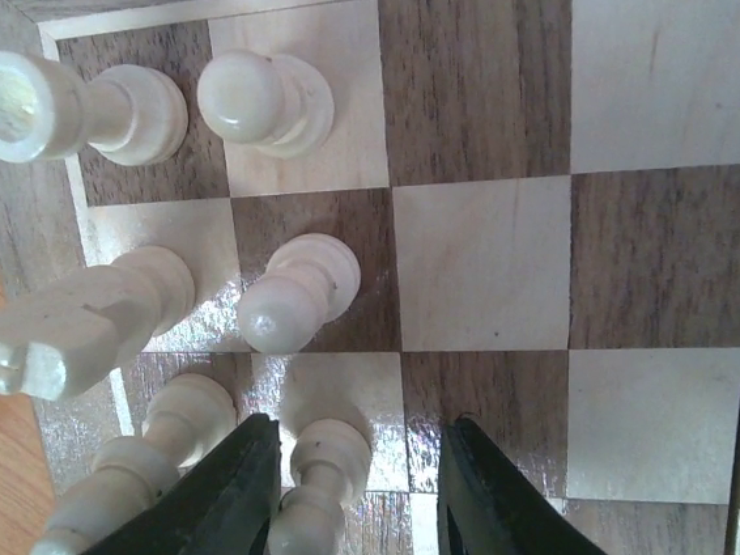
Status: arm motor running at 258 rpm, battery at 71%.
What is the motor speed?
The arm motor is running at 258 rpm.

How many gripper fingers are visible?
Two

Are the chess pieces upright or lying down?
Standing upright

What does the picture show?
A close view from above of a wooden chessboard with cream chess pieces at the left and dark gripper fingers at the bottom.

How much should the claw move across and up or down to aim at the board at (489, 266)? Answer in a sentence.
Jog 2.1 centimetres to the right and 3.3 centimetres up.

